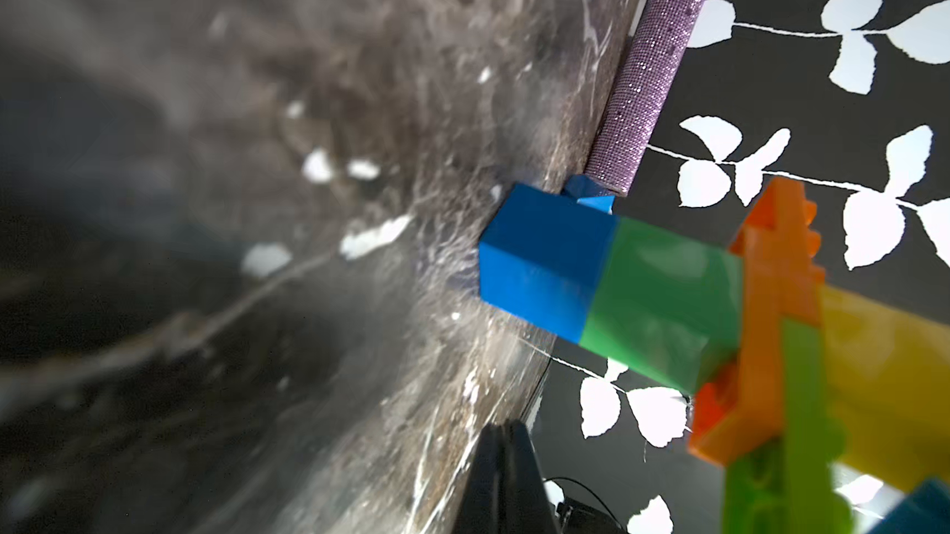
With +z pointing forward from the camera, does the glittery microphone have the greater z coordinate compared with the green block at pixel <666, 307>? -> yes
If the gripper moves right in the camera's view, relative to the glittery microphone is it heading toward it or away from it? -> toward it
Which of the image's two halves, left or right, should you print if you want the glittery microphone in the print? -> right
For a time-of-flight sensor at the lens, would the glittery microphone or the green block at pixel <666, 307> return its echo earlier? Answer the green block at pixel <666, 307> or the glittery microphone. -> the green block
